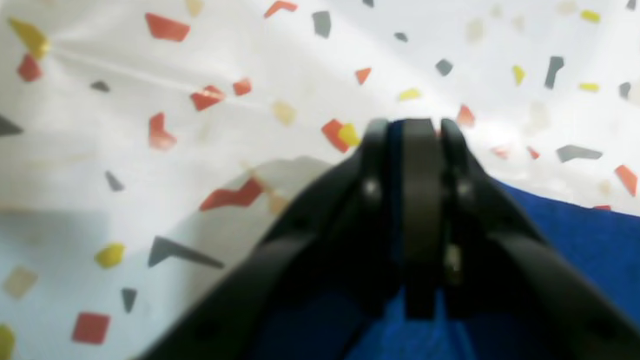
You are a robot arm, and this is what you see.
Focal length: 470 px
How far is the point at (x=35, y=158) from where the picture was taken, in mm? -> 170 mm
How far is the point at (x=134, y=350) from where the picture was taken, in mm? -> 169 mm
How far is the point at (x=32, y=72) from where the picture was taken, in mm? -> 171 mm
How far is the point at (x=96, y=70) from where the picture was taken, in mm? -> 173 mm
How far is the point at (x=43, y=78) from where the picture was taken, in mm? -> 171 mm
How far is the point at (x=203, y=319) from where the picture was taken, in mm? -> 69 mm
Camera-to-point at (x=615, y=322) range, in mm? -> 58 mm
